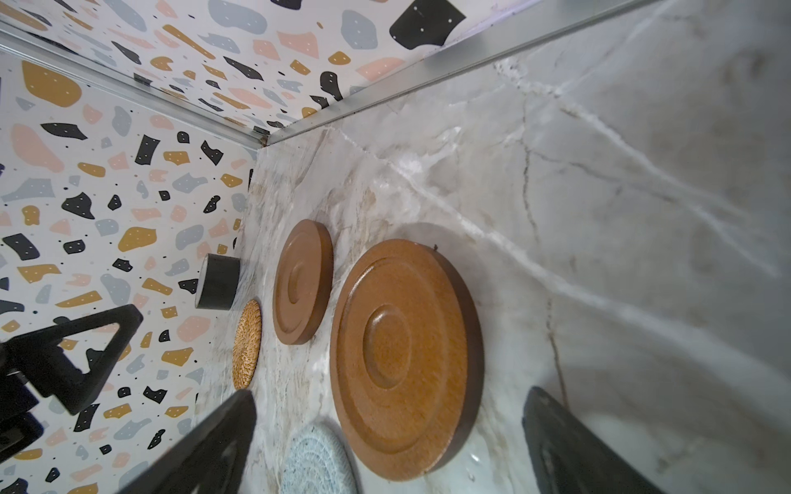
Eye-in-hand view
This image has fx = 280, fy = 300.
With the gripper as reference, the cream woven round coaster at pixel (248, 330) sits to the left.
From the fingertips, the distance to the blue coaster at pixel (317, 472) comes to 5.2 in.
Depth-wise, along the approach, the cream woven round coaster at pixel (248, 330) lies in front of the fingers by 8.6 in.
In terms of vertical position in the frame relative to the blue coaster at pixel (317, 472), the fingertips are further up.
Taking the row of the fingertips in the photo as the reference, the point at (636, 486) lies below it.
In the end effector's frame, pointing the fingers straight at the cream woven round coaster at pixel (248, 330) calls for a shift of 7.1 in to the left and 6.7 in down.
